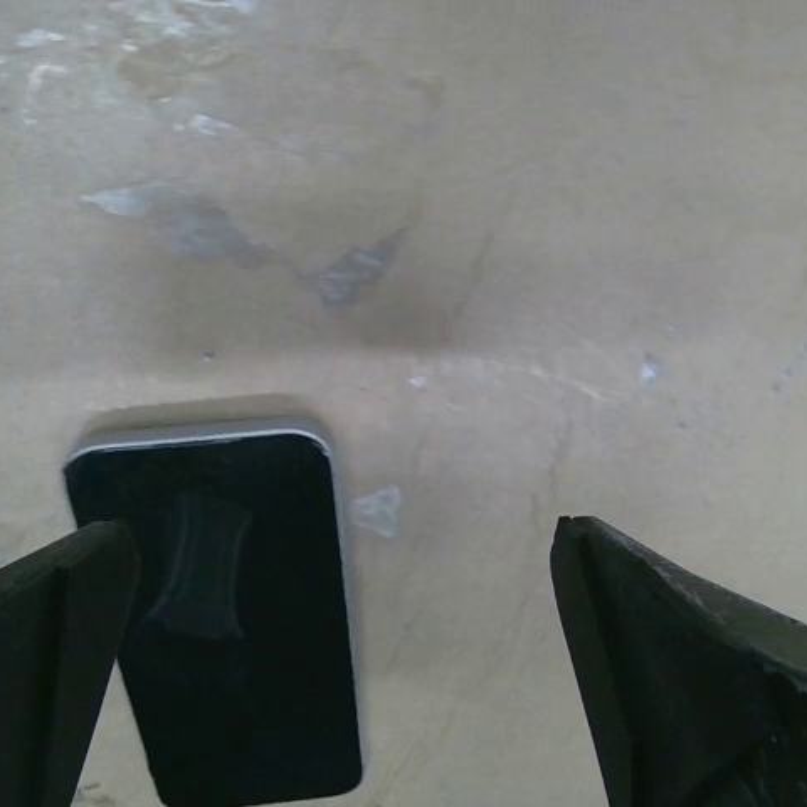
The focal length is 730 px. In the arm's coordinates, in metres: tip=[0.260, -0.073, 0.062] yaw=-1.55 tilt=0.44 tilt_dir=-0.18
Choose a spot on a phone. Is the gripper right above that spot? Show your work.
Phone: pixel (222, 491)
Where the gripper would land: (336, 427)
Gap right in the image ≈ -0.030 m
Gap up in the image ≈ -0.013 m
Image right, in the arm's axes = (cos(yaw), sin(yaw)) = (cos(-1.55), sin(-1.55)) = (0.021, -1.000)
Image up, in the arm's axes = (-sin(yaw), cos(yaw)) = (1.000, 0.021)
Move = gap right · image right + gap up · image up = -0.030 · (0.021, -1.000) + (-0.013) · (1.000, 0.021) = (-0.014, 0.030) m
New position = tip + move = (0.260, -0.073) + (-0.014, 0.030) = (0.246, -0.043) m
Distance to move = √((-0.014)² + 0.030²) = 0.033 m
Lined up (within 0.02 m)? 0.033 ≥ 0.02, so no
